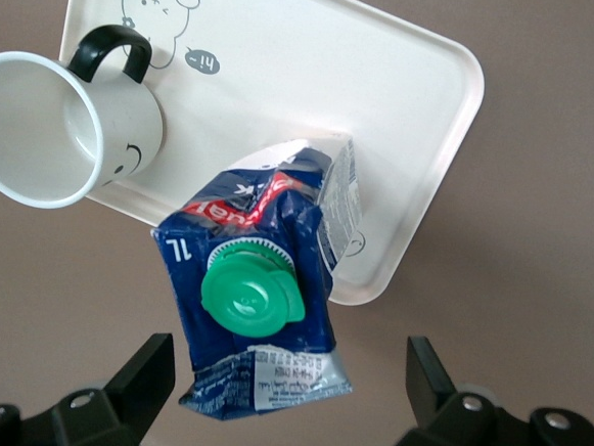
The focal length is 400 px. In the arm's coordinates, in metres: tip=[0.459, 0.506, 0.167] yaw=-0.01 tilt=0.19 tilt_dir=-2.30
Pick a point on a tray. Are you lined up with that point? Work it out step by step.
Tray: at (269, 57)
Going straight down, the gripper lands at: (294, 346)
Gap right in the image ≈ -0.044 m
Gap up in the image ≈ 0.130 m
Image right, in the arm's axes = (cos(yaw), sin(yaw)) = (cos(-0.01), sin(-0.01)) = (1.000, -0.010)
Image up, in the arm's axes = (-sin(yaw), cos(yaw)) = (0.010, 1.000)
Move = gap right × image right + gap up × image up = -0.044 × (1.000, -0.010) + 0.130 × (0.010, 1.000) = (-0.043, 0.130) m
New position = tip + move = (0.459, 0.506) + (-0.043, 0.130) = (0.416, 0.636) m
Length of the move = √((-0.043)² + 0.130²) = 0.137 m
Lined up (within 0.02 m)? 0.137 ≥ 0.02, so no
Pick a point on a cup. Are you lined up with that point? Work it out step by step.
Cup: at (76, 128)
Going straight down, the gripper lands at: (294, 346)
Gap right in the image ≈ -0.207 m
Gap up in the image ≈ 0.079 m
Image right, in the arm's axes = (cos(yaw), sin(yaw)) = (cos(-0.01), sin(-0.01)) = (1.000, -0.010)
Image up, in the arm's axes = (-sin(yaw), cos(yaw)) = (0.010, 1.000)
Move = gap right × image right + gap up × image up = -0.207 × (1.000, -0.010) + 0.079 × (0.010, 1.000) = (-0.206, 0.081) m
New position = tip + move = (0.459, 0.506) + (-0.206, 0.081) = (0.253, 0.587) m
Length of the move = √((-0.206)² + 0.081²) = 0.221 m
Lined up (within 0.02 m)? 0.221 ≥ 0.02, so no
